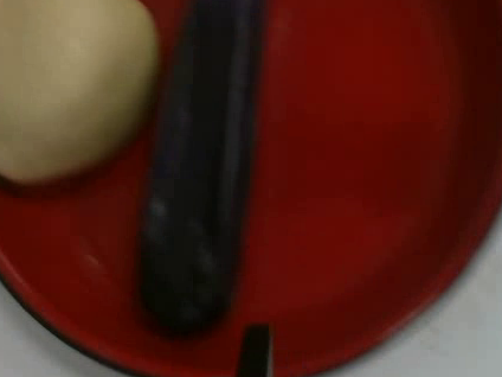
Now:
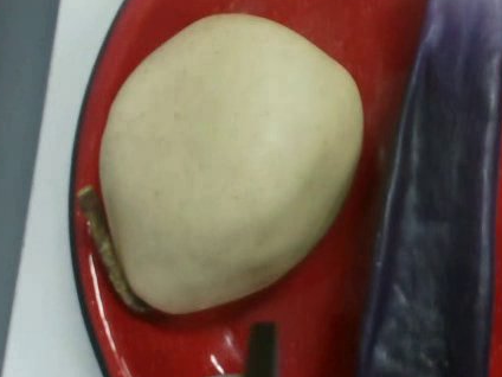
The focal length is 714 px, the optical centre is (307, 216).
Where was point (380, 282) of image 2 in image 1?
[161, 155]
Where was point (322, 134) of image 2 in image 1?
[116, 49]
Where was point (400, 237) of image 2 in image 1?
[176, 124]
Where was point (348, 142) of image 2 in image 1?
[139, 57]
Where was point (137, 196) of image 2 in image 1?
out of view
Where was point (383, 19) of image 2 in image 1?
out of view
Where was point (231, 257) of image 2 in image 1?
[53, 137]
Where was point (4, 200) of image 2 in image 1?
out of view
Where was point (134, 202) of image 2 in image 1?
out of view
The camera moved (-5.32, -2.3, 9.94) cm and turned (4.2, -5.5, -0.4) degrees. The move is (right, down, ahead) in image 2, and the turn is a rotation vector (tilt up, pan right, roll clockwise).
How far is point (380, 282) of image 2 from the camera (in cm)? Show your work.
Match in image 1: (161, 155)
Lens distortion: small
With the camera's turn undone = (161, 155) rotated by (-4.2, 5.5, 0.4) degrees = (232, 207)
Parallax in x = 232 − 380 = -148 px
Pixels from centre = 232 − 307 = -75 px
Depth = (focal length × move right − pixels from centre × move ahead) ÷ parallax = (714 × (-5.32) − (-75) × 9.94) ÷ (-148) = (-3798.48 − (-745.5)) ÷ (-148) = -3052.98 ÷ (-148) = 20.6 cm
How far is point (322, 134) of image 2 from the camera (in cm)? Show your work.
Match in image 1: (116, 49)
Lens distortion: small
With the camera's turn undone = (116, 49) rotated by (-4.2, 5.5, 0.4) degrees = (191, 105)
Parallax in x = 191 − 322 = -131 px
Pixels from centre = 191 − 307 = -116 px
Depth = (focal length × move right − pixels from centre × move ahead) ÷ parallax = (714 × (-5.32) − (-116) × 9.94) ÷ (-131) = (-3798.48 − (-1153.04)) ÷ (-131) = -2645.44 ÷ (-131) = 20.2 cm
